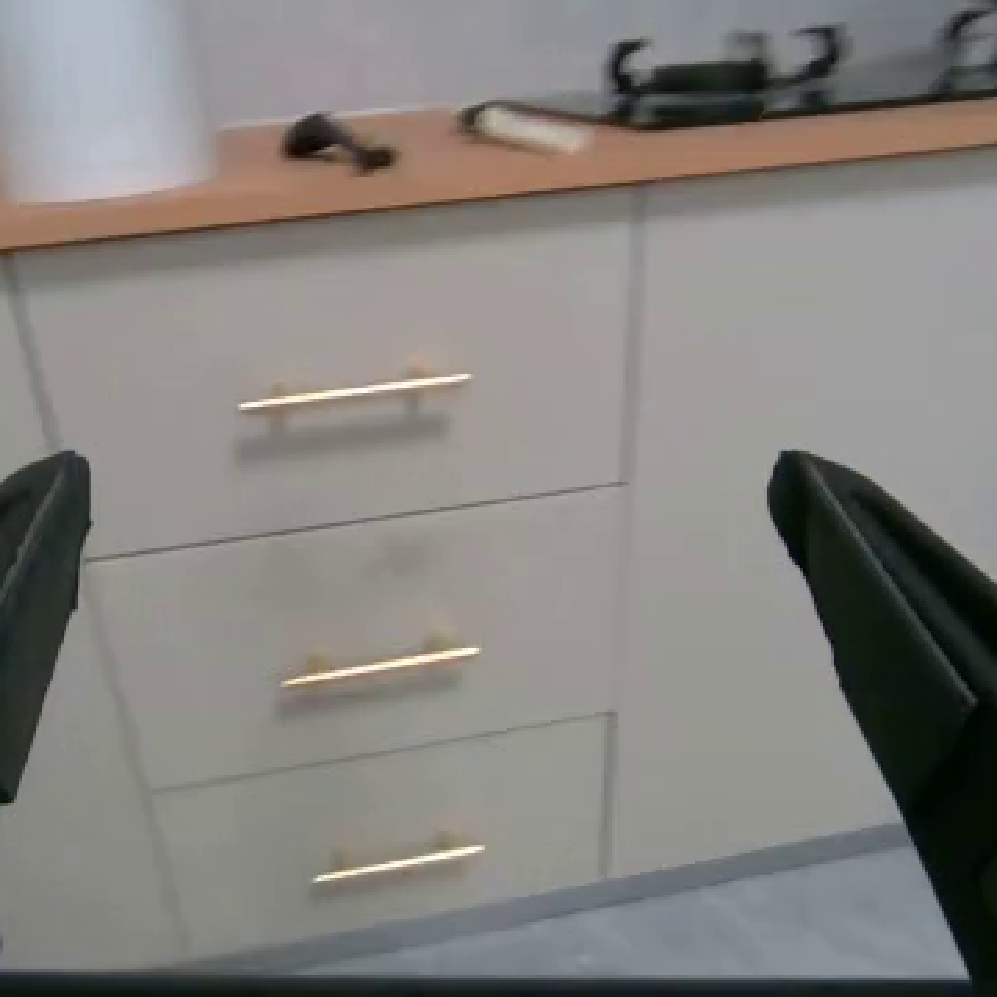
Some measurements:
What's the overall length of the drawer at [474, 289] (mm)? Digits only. 407
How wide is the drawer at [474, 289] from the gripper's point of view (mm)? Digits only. 222
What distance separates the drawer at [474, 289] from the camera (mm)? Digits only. 631
